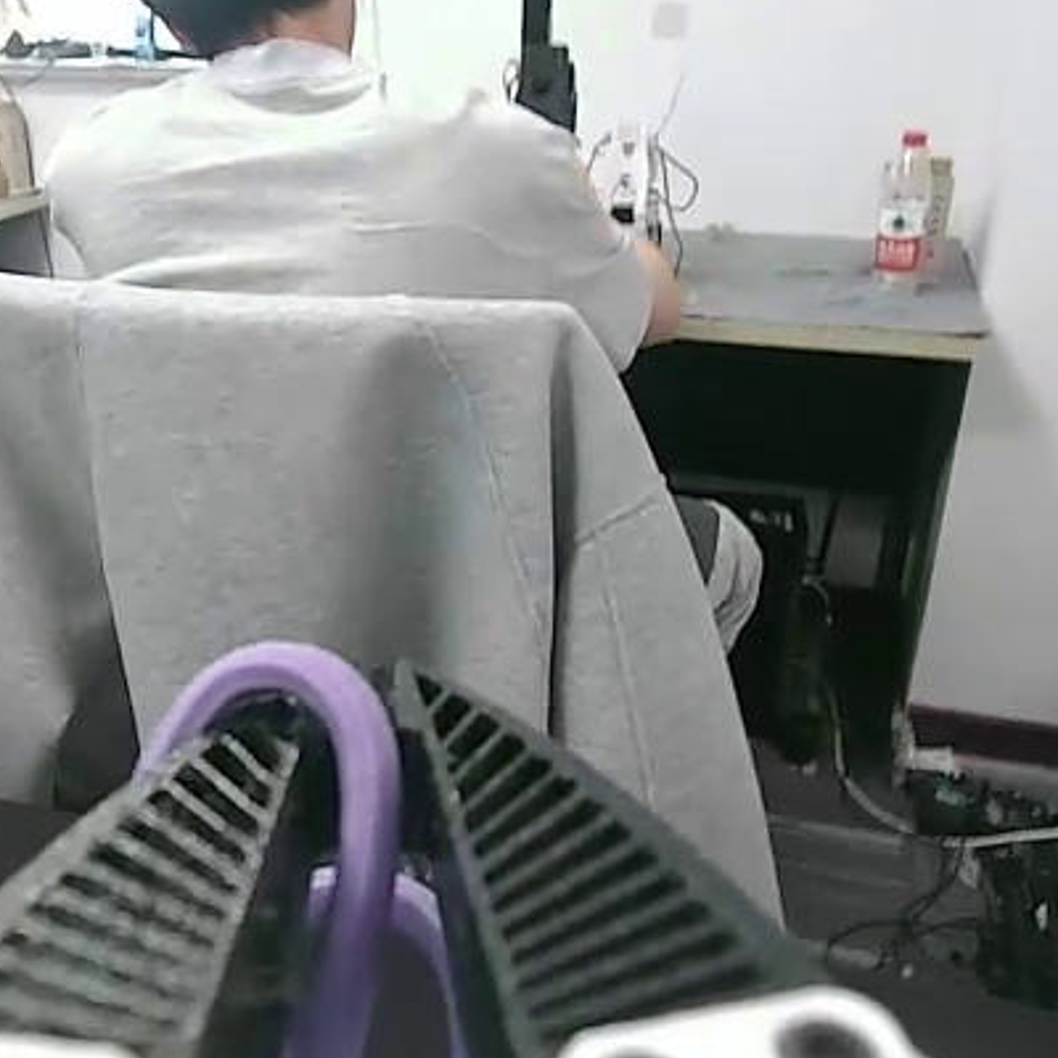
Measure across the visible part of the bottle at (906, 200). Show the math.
Real span ≈ 19.3 cm
Opposite edges: (896, 282), (915, 130)
Span in the image = √((915 − 896)² + (282 − 130)²) = 153 px
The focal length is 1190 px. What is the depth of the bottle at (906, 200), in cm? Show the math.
Distance = focal length × real span / span in the image = 1190 × 19.3 / 153 = 150.1 cm
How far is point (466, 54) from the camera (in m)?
1.841
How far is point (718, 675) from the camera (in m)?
0.671
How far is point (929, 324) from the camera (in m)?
1.439
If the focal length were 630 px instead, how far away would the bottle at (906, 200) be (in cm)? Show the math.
Distance = focal length × real span / span in the image = 630 × 19.3 / 153 = 79.5 cm
